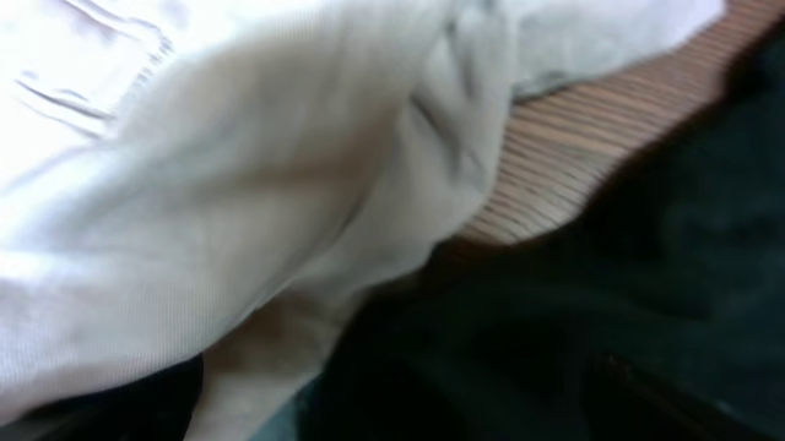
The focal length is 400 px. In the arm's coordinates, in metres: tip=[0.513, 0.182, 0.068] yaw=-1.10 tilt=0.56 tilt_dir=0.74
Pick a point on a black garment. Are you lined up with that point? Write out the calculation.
Black garment: at (606, 338)
Going straight down, the gripper lands at: (416, 320)
Error right in the picture ≈ 0.071 m
Error up in the picture ≈ -0.006 m
Picture right, in the arm's axes = (cos(yaw), sin(yaw)) = (cos(-1.10), sin(-1.10)) = (0.454, -0.891)
Picture up, in the arm's axes = (-sin(yaw), cos(yaw)) = (0.891, 0.454)
Move = error right × picture right + error up × picture up = 0.071 × (0.454, -0.891) + (-0.006) × (0.891, 0.454) = (0.027, -0.066) m
New position = tip + move = (0.513, 0.182) + (0.027, -0.066) = (0.540, 0.116) m
Distance to move = √(0.027² + (-0.066)²) = 0.071 m
Lined up (within 0.02 m)? 0.071 ≥ 0.02, so no
